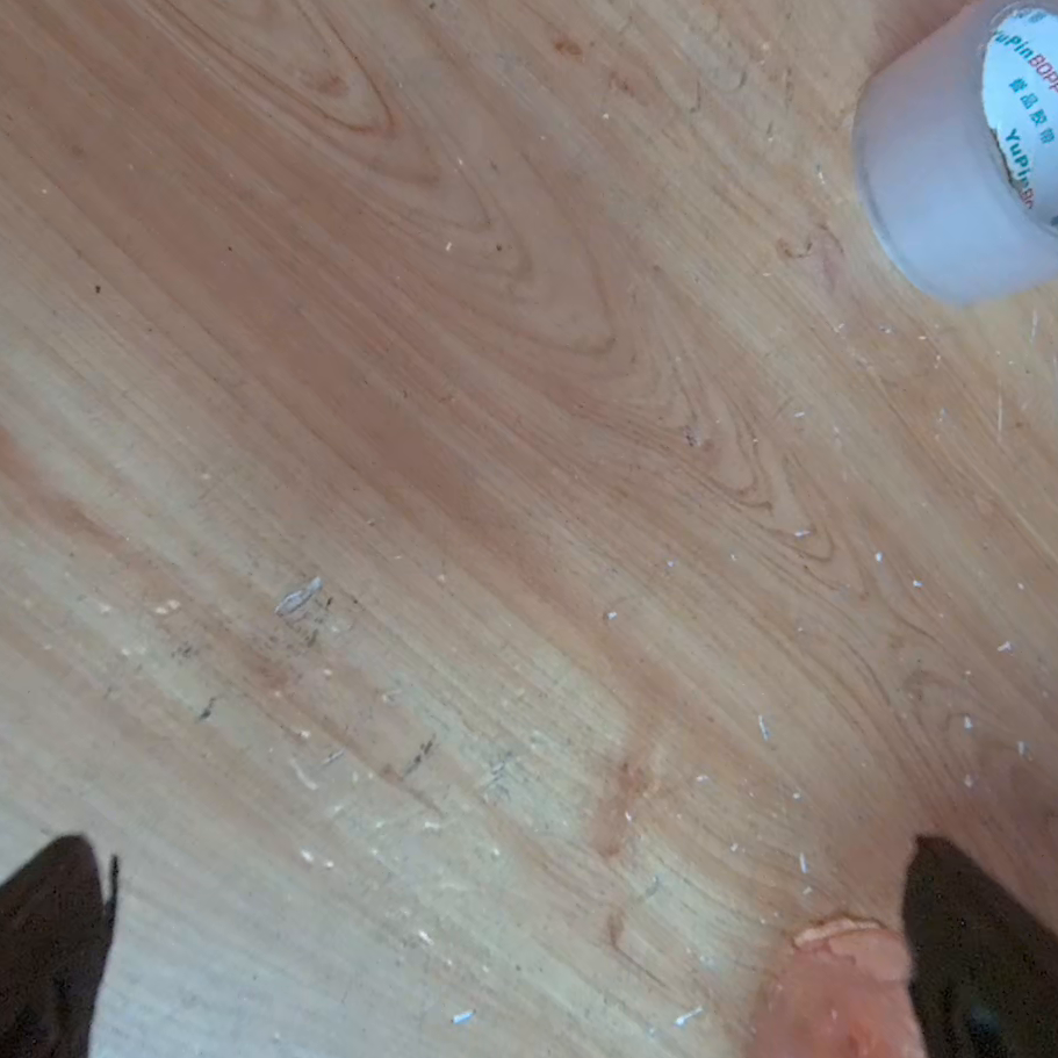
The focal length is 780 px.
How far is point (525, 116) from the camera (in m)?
0.236
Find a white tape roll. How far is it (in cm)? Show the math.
Position in the image: (1020, 228)
Edges: (953, 18), (1042, 281)
Span in pixels = √((1042 − 953)² + (281 − 18)²) = 278 px
True span ≈ 8.8 cm
Depth = focal length × true span ÷ span in pixels = 780 × 8.8 ÷ 278 = 24.7 cm
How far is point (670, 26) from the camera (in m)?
0.263
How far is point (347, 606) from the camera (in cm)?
19.6
